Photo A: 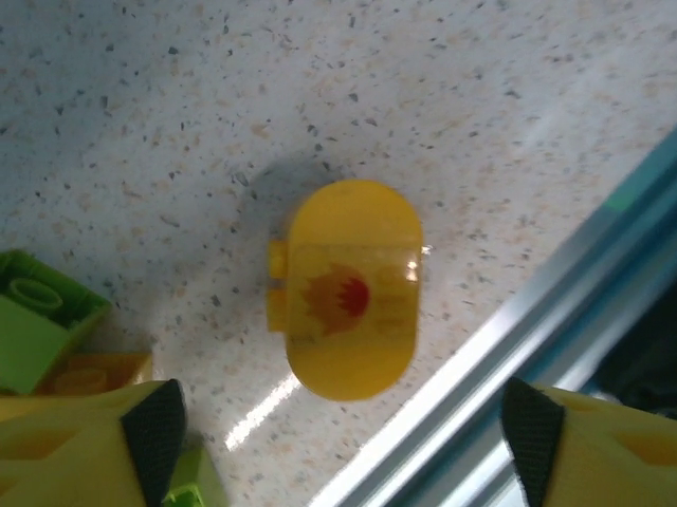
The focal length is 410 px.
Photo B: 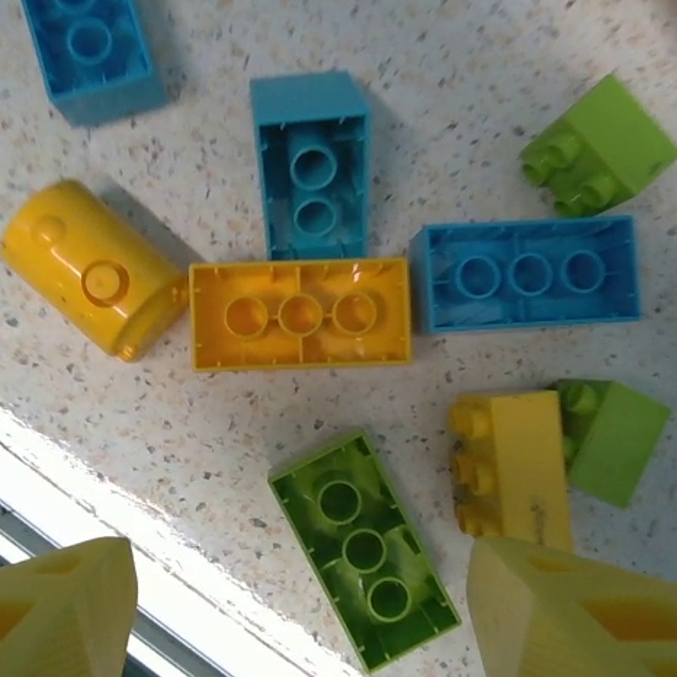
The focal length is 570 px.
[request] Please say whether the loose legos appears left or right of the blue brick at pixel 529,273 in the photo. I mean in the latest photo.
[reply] Left.
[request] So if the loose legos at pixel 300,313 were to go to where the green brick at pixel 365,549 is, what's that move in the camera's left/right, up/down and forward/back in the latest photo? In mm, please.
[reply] 19 mm to the right, 70 mm down, 1 mm back.
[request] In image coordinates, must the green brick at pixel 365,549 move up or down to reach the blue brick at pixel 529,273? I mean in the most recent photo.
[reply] Up.
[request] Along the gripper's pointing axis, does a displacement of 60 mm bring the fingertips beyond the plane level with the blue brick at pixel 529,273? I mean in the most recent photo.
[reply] No.
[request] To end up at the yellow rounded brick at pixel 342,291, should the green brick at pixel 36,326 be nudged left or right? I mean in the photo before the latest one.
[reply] Right.
